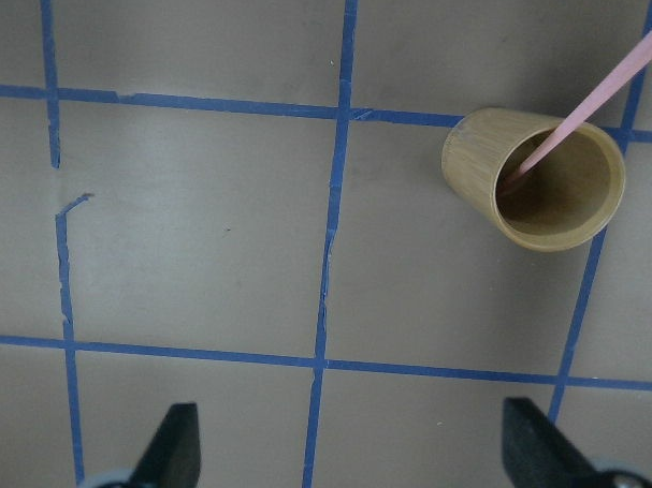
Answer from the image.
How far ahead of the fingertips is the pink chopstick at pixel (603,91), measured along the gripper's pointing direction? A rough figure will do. ~99 millimeters.
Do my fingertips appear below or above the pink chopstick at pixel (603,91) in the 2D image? Below.
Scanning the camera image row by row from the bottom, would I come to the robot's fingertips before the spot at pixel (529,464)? No.
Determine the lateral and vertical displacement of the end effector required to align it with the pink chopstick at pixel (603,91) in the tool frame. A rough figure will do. Right 132 millimeters and up 116 millimeters.
